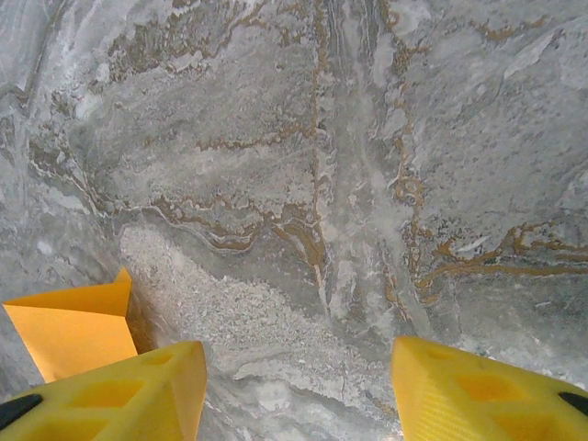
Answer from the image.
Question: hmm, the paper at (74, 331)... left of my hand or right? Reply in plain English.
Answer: From what I can see, left.

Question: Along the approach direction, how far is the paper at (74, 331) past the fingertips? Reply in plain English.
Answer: 4.2 in or so.

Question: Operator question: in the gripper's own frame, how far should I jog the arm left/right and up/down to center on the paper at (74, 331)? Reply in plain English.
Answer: Go 5.6 in left and 3.5 in down.

